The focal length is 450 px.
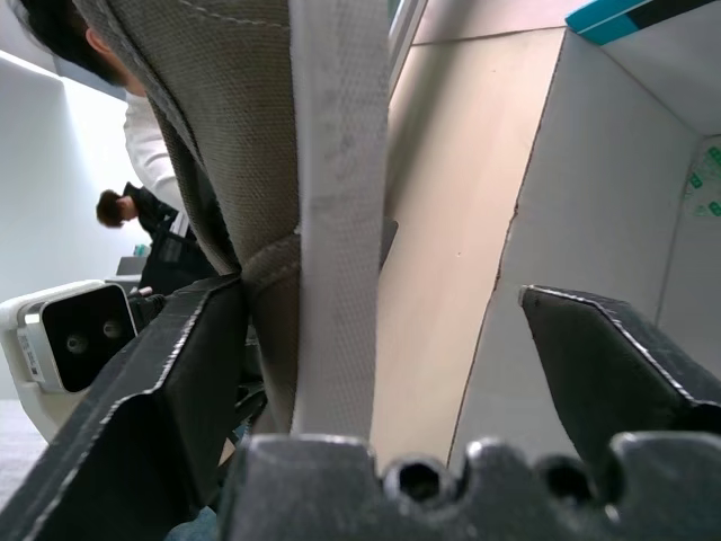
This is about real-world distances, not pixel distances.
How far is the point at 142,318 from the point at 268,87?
0.159 metres

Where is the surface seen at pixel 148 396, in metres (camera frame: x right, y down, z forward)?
(-0.027, 0.016, 0.058)

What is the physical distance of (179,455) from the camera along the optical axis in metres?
0.062

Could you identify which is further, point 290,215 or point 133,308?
point 133,308

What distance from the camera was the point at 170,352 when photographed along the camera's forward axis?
0.064m

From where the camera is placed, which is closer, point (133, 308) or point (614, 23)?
point (614, 23)

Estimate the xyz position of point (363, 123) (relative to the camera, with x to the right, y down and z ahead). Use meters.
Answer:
(0.001, -0.025, 0.077)

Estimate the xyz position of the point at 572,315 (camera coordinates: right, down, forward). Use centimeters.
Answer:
(4.0, 0.8, 8.3)

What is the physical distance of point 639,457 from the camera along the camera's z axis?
0.051 metres

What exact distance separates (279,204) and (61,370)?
13.2 centimetres

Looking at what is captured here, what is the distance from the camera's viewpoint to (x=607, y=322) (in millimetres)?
73

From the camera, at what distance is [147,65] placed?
0.267 feet

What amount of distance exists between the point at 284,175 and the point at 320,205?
0.013 meters

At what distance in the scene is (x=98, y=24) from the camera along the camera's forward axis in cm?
8.0

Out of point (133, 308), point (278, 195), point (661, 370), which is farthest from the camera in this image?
point (133, 308)

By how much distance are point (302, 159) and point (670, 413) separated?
6.7cm

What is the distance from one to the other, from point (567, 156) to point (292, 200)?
0.124 metres

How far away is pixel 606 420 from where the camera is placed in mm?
73

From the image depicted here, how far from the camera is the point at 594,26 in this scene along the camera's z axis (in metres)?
0.157

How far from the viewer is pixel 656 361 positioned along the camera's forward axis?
64mm

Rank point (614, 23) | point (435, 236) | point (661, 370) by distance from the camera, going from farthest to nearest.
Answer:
point (435, 236) → point (614, 23) → point (661, 370)

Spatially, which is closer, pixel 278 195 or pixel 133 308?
pixel 278 195

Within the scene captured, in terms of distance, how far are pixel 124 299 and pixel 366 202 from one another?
0.162 meters
